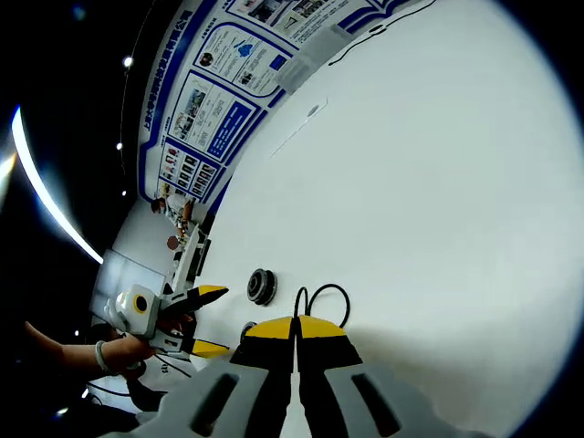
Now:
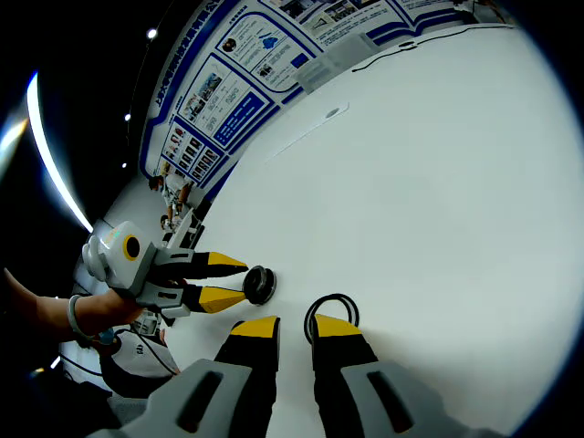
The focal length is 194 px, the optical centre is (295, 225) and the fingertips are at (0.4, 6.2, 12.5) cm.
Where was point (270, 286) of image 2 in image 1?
[272, 286]
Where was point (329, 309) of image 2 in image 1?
[324, 301]
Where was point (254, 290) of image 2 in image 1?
[257, 292]
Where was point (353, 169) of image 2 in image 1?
[338, 162]
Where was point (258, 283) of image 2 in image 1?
[260, 285]
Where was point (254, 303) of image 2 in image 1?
[259, 304]
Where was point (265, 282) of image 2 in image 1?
[266, 283]
